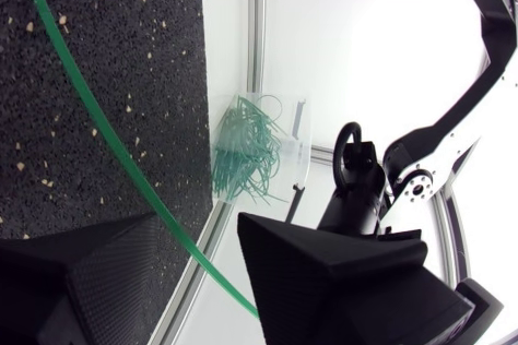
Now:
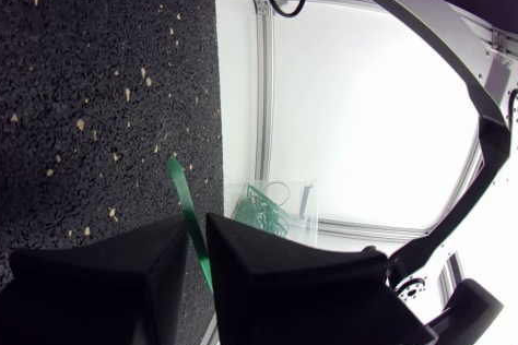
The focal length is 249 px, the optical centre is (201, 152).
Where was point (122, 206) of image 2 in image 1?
[75, 19]
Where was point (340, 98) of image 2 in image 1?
[335, 18]
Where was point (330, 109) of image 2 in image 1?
[325, 28]
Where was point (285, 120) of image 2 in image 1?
[278, 37]
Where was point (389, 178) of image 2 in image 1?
[387, 108]
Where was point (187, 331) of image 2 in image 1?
[167, 241]
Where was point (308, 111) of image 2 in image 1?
[302, 29]
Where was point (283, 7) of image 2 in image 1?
out of view
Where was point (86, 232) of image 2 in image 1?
[28, 26]
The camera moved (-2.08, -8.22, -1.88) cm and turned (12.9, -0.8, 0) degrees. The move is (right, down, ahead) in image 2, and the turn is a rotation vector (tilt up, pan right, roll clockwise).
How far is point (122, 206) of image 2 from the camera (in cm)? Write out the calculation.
Match in image 1: (75, 19)
Lens distortion: too large to triangulate
Depth by eye: about 14.7 cm
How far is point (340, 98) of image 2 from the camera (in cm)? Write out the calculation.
Match in image 1: (335, 18)
Lens distortion: too large to triangulate
Depth by eye: about 58.8 cm
